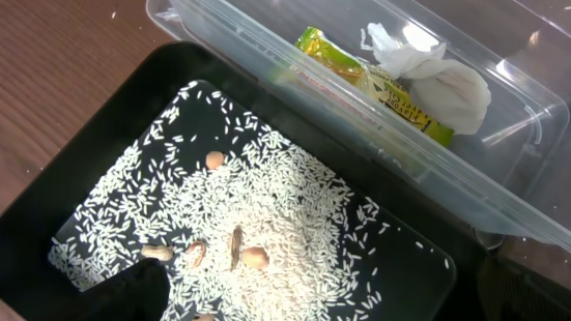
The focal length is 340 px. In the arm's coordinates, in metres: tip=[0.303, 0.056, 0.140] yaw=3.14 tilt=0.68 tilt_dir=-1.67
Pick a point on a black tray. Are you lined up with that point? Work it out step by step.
Black tray: pixel (24, 281)
Spot straight below the gripper: (302, 249)
Error right in the image ≈ -0.175 m
Error up in the image ≈ -0.020 m
Image right, in the arm's axes = (cos(yaw), sin(yaw)) = (cos(3.14), sin(3.14)) = (-1.000, 0.002)
Image up, in the arm's axes = (-sin(yaw), cos(yaw)) = (-0.002, -1.000)
Move = error right × image right + error up × image up = -0.175 × (-1.000, 0.002) + (-0.020) × (-0.002, -1.000) = (0.175, 0.020) m
New position = tip + move = (0.303, 0.056) + (0.175, 0.020) = (0.478, 0.076) m
Distance to move = √(0.175² + 0.020²) = 0.176 m
Lined up (within 0.02 m)? 0.176 ≥ 0.02, so no
